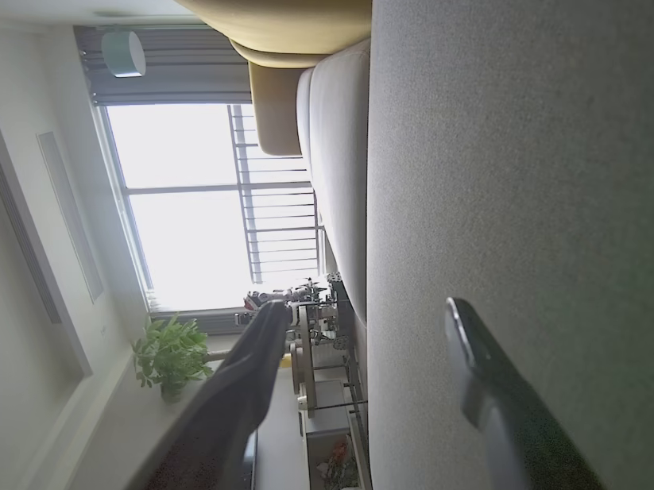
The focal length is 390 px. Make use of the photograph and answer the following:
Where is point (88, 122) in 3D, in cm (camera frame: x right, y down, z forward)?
(-180.7, -93.2, 310.4)

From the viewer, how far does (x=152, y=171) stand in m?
3.39

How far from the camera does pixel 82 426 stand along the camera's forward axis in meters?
3.04

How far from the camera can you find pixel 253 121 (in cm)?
327.0

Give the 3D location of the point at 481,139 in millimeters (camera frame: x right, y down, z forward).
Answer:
(75, -51, 183)

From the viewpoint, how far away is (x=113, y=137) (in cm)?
326.3

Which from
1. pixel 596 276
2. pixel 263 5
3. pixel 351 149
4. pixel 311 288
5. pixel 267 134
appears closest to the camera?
pixel 596 276

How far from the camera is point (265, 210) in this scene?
3.60m

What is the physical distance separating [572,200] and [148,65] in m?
3.39

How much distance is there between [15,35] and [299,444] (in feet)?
11.04

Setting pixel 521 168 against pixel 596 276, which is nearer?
pixel 596 276

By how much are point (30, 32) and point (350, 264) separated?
10.623 ft

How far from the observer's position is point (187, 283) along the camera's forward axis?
3832 mm

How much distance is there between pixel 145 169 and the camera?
3.38 m

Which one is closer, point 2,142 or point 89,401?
point 2,142

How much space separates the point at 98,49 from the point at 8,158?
992 mm

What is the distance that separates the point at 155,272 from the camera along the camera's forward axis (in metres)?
3.76
